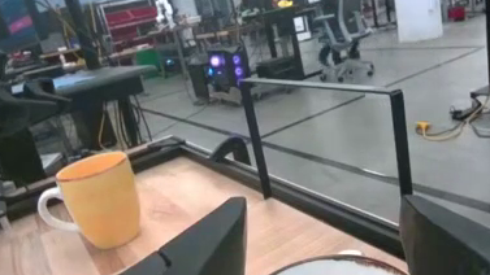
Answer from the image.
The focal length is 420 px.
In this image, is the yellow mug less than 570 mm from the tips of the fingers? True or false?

True.

